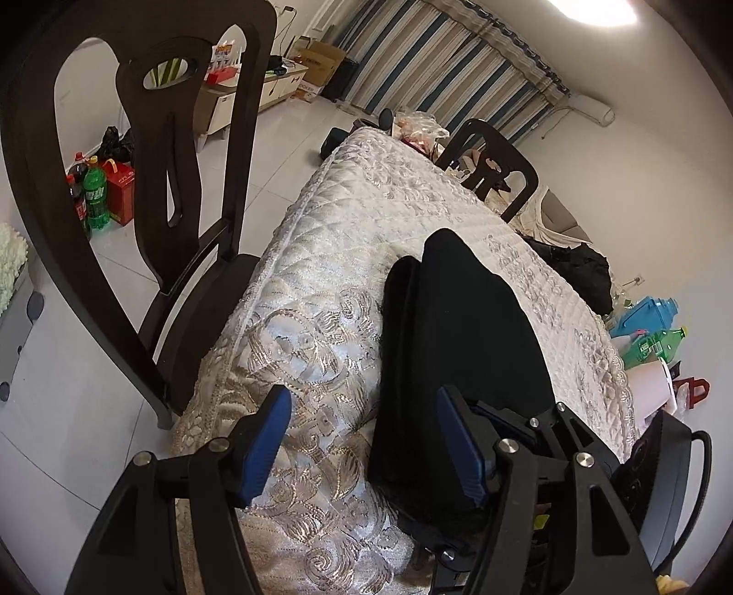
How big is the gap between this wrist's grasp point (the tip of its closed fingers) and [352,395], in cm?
3.2

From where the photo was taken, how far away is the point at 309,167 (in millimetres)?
1656

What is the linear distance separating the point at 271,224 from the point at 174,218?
0.97 meters

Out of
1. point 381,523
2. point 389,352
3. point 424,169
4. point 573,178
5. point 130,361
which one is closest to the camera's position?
point 381,523

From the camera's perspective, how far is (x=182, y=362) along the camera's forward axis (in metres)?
0.40

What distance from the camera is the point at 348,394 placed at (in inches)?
6.24

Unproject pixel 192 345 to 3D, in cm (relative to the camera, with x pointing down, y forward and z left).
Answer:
(5.3, 42.4, 29.4)

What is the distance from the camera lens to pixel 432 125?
1490 mm

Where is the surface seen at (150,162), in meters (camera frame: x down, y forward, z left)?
(-0.160, 0.199, 0.221)

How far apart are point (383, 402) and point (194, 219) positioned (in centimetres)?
37.4

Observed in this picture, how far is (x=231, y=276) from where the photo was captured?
1.799 feet

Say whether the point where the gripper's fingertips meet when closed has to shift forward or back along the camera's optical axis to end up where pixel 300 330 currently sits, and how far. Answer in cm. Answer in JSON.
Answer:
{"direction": "forward", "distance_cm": 3.2}

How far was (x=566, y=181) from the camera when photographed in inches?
90.50

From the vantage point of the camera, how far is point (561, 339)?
438mm

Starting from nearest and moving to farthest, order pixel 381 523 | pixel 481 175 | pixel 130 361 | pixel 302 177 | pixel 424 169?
1. pixel 381 523
2. pixel 130 361
3. pixel 424 169
4. pixel 481 175
5. pixel 302 177

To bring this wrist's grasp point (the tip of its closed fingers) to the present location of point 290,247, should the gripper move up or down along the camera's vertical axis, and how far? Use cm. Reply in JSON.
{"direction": "up", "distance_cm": 8.6}

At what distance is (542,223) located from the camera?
228.5 centimetres

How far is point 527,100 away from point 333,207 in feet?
14.85

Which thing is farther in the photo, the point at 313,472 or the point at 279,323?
the point at 279,323

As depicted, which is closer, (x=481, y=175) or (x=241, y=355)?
(x=241, y=355)

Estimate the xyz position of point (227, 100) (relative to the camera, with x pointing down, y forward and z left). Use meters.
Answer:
(-1.114, 1.010, 0.696)

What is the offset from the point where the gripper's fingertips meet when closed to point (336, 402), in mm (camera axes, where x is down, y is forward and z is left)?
(14, 21, 14)

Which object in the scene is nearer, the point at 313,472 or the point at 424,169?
the point at 313,472

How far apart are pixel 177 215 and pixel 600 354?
0.92 metres

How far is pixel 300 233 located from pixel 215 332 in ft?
1.13

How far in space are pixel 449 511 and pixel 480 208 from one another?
1.942 ft

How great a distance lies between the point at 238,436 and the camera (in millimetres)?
79
